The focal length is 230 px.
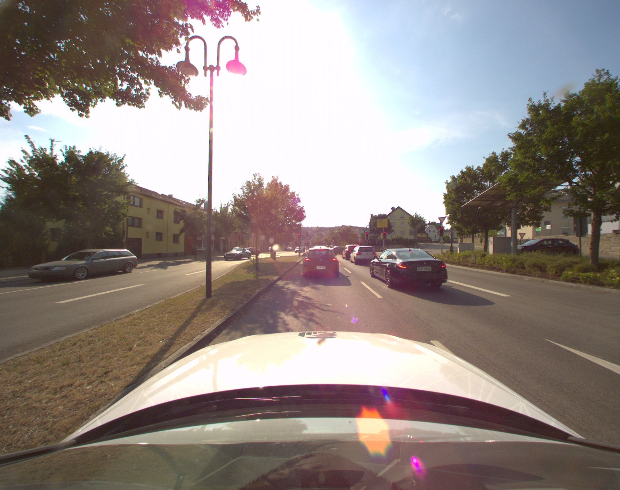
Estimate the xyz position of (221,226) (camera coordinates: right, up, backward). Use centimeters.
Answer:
(-1459, 257, -3641)

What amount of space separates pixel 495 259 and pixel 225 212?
35978 millimetres

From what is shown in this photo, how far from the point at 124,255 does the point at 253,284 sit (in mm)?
11146

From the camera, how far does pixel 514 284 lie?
8.54 meters

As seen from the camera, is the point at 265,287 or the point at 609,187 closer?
the point at 265,287

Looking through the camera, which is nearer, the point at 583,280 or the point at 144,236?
the point at 583,280

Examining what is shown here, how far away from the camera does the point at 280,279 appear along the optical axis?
10.7 metres

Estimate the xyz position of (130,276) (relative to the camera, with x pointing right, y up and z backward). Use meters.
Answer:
(-9.77, -1.72, -12.34)

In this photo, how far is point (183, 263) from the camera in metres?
22.6

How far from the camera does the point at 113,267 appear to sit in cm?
1296

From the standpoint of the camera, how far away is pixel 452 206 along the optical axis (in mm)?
18644

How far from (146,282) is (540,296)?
1418 centimetres

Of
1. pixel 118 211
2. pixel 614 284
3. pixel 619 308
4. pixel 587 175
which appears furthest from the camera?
pixel 118 211

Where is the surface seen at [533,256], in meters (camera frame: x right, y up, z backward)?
(11.74, -0.66, -12.42)

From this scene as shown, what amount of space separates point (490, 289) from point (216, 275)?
1170 cm

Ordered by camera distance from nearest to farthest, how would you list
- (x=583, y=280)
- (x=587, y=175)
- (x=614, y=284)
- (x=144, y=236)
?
(x=614, y=284), (x=583, y=280), (x=587, y=175), (x=144, y=236)

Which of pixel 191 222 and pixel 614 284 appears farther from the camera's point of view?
pixel 191 222

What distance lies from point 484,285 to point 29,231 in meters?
32.0

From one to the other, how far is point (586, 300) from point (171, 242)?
36125 mm

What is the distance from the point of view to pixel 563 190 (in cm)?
902

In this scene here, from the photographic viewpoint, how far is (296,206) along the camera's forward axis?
2347 centimetres

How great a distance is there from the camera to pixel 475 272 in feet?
39.9

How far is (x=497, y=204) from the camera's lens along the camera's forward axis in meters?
16.0
